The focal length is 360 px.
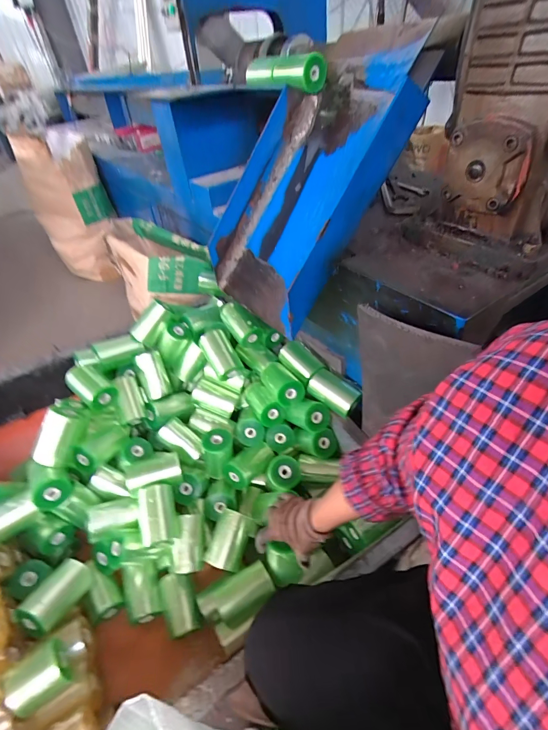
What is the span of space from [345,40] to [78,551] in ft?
3.87

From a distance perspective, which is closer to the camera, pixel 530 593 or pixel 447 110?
pixel 530 593

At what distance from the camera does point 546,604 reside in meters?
0.18

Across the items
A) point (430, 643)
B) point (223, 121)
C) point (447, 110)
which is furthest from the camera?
point (447, 110)

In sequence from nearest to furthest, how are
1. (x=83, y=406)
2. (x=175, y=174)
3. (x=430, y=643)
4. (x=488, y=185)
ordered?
(x=430, y=643) → (x=488, y=185) → (x=83, y=406) → (x=175, y=174)

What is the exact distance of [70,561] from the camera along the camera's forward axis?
2.253 feet

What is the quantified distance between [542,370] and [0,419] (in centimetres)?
113.2

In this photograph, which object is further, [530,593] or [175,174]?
[175,174]

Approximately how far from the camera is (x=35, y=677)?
20.55 inches

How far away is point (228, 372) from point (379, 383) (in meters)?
0.35

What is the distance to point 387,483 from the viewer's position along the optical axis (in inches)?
15.35

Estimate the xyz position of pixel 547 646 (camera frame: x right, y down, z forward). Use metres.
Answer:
(0.134, 0.138, 0.177)

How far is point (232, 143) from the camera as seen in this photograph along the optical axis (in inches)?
42.43

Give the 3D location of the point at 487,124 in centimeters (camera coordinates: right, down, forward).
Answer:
(29.9, -33.8, 50.6)

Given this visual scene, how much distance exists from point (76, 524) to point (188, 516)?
0.801 ft

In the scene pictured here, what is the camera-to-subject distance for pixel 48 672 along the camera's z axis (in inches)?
20.71

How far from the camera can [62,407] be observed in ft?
2.50

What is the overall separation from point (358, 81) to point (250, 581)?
96.8 centimetres

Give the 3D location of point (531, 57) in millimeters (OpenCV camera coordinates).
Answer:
(309, -370, 433)

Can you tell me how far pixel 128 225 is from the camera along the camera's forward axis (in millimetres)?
1304

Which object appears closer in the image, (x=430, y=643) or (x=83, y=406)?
(x=430, y=643)

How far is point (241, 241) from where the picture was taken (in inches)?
34.64

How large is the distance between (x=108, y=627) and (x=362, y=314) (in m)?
0.77
